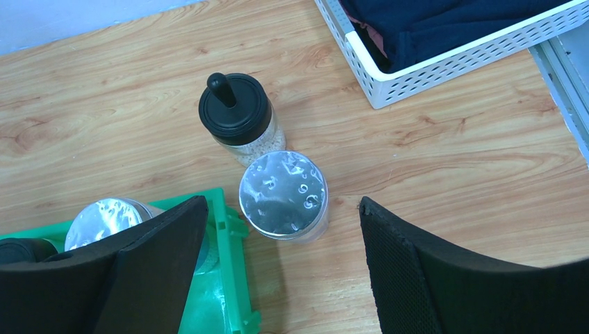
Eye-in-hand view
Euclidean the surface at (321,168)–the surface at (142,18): 35.9 centimetres.
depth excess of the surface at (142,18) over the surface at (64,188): 6.3 centimetres.
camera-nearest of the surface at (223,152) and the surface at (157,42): The surface at (223,152).
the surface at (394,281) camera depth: 9.6 centimetres.
